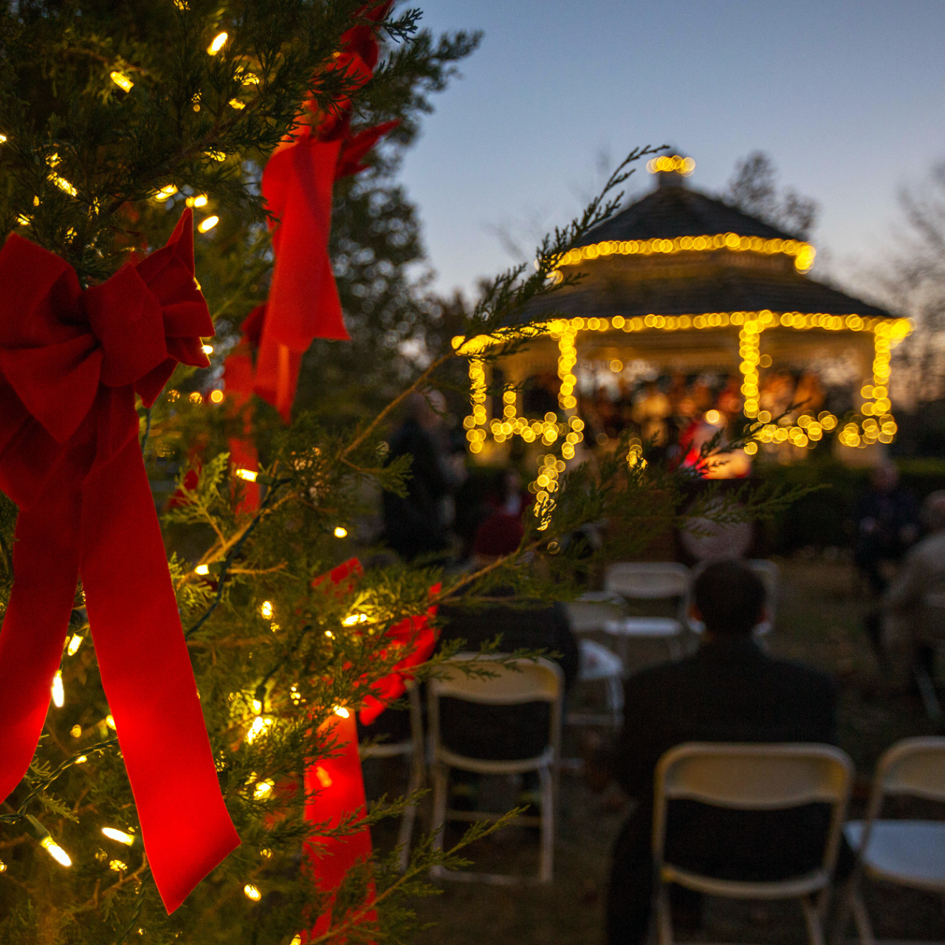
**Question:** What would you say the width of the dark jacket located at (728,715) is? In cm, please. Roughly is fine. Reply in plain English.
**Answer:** That'd be about 52 centimetres.

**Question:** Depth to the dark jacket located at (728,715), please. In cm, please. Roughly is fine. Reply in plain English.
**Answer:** I'd say 282 centimetres.

